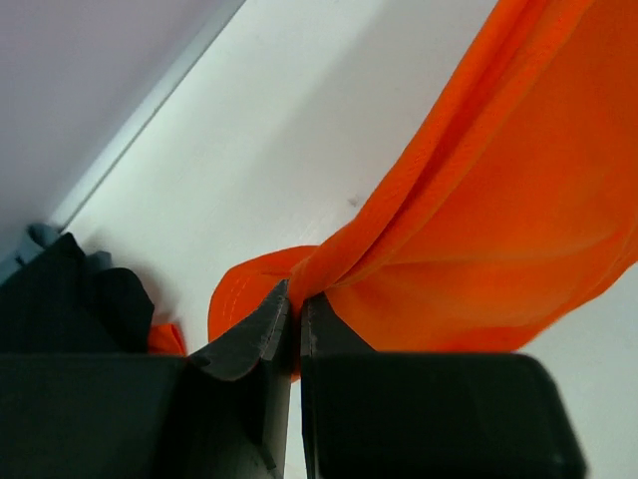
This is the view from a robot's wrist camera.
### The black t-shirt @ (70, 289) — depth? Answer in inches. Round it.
Approximately 15 inches

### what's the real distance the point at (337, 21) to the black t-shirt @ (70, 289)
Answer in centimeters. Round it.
Approximately 43 centimeters

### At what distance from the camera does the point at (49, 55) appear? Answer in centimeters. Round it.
Approximately 33 centimeters

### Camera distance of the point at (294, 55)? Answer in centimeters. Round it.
Approximately 47 centimeters

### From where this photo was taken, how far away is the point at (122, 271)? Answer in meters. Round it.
Approximately 0.44 meters

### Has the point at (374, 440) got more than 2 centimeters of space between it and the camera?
Yes

